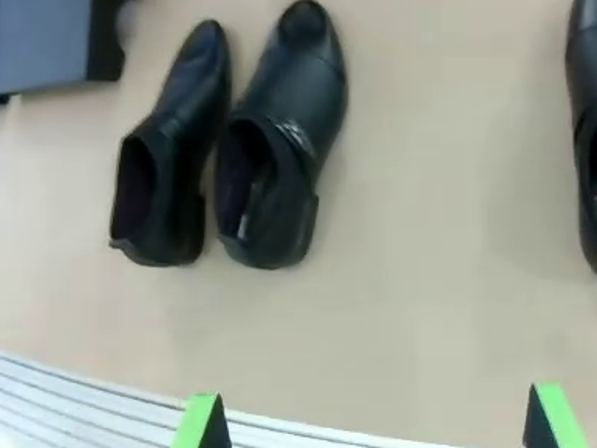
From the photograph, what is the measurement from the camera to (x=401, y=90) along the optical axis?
20.24 inches

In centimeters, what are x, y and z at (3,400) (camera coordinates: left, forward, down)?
(54.9, 90.4, 31.5)

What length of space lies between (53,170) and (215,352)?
1.144ft

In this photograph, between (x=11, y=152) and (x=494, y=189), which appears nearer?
(x=494, y=189)

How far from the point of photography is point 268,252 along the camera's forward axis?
47.4 centimetres

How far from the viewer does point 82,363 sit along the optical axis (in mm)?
640

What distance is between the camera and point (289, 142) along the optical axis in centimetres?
47.1

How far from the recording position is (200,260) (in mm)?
584

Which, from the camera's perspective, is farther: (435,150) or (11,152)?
(11,152)

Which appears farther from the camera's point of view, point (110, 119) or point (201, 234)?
point (110, 119)

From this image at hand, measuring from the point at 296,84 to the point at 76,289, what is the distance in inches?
14.74

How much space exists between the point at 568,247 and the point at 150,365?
44.3 centimetres

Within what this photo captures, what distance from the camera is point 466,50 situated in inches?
19.37

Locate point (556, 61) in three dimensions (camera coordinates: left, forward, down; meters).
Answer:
(-0.228, 0.455, -0.150)

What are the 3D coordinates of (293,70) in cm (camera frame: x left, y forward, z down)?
(0.7, 51.1, -14.2)

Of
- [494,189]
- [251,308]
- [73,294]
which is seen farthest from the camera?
[73,294]

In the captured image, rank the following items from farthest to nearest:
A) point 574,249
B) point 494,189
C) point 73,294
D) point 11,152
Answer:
point 11,152
point 73,294
point 494,189
point 574,249

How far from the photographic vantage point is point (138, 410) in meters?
0.76

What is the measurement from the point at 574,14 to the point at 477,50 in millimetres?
99

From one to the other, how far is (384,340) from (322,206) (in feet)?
0.45

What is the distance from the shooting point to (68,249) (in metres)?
0.67

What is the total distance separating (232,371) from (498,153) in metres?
0.33

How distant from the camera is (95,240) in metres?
0.65
